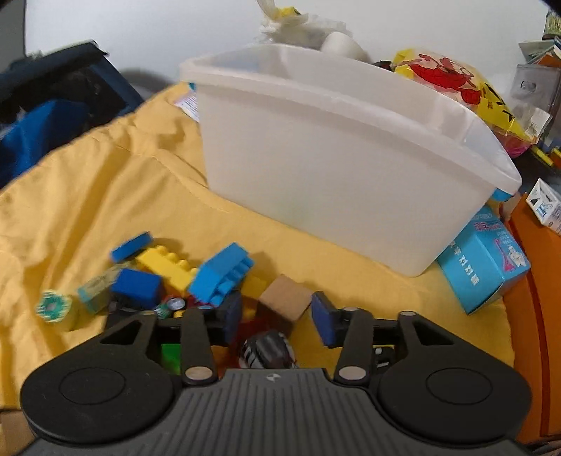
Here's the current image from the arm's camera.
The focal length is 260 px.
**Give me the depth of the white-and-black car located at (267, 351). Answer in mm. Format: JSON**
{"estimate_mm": 131}

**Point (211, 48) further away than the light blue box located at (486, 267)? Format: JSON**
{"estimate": true}

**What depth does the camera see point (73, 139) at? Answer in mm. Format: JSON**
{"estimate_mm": 533}

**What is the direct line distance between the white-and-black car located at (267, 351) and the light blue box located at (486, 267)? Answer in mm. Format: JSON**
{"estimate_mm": 215}

